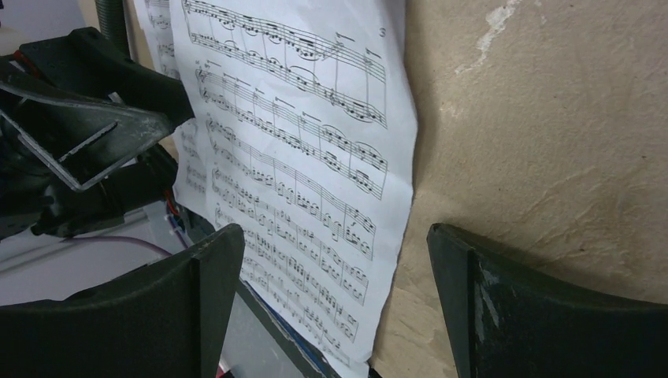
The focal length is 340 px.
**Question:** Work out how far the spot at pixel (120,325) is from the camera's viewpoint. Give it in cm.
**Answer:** That's 6.6 centimetres.

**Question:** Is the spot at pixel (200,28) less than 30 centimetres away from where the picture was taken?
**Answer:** Yes

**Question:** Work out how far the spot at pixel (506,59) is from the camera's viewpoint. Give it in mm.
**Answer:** About 104 millimetres from the camera.

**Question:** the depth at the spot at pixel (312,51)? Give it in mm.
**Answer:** I'd say 162 millimetres.

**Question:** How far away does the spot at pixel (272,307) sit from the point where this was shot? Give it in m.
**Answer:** Close to 0.335 metres.

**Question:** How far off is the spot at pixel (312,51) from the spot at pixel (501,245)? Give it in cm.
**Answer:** The distance is about 11.9 centimetres.

